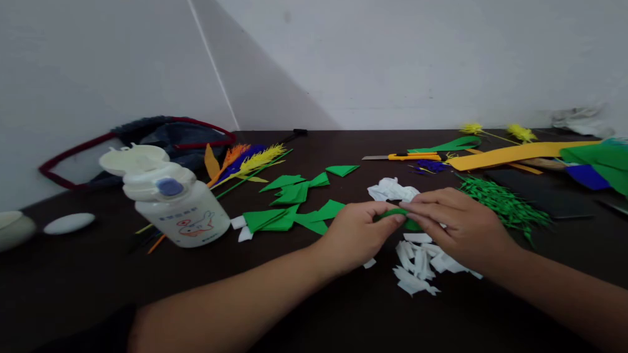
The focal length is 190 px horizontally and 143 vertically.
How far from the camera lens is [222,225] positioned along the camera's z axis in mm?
337

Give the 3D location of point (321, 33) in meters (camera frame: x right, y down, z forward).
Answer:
(0.019, -0.608, 0.556)

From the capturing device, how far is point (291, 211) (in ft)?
1.183

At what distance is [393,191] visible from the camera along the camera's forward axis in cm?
35.9

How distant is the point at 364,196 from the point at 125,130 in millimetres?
618

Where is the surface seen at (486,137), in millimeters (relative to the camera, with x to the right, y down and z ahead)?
(568, -165, 550)

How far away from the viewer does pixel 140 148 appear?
0.309 meters

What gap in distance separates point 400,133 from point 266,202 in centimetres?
59.7

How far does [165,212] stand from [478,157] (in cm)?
62.7

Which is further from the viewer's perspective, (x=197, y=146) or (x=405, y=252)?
(x=197, y=146)

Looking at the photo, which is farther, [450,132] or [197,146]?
[450,132]

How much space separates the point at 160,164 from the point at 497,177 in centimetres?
59.1

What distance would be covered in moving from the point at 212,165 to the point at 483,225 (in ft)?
1.795

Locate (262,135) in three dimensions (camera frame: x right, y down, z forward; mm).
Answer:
(-220, -243, 869)

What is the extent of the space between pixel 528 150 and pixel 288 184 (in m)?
0.609

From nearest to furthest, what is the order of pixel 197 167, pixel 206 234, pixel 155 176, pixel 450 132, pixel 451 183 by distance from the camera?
pixel 155 176
pixel 206 234
pixel 451 183
pixel 197 167
pixel 450 132

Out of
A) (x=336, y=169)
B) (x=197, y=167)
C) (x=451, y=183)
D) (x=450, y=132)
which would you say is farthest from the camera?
(x=450, y=132)

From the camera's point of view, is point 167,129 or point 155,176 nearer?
point 155,176

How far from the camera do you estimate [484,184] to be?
0.351 metres

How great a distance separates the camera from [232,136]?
63.9 centimetres

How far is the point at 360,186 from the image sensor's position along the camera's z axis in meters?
0.408

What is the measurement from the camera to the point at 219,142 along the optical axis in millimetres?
584

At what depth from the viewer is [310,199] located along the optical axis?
0.395 meters
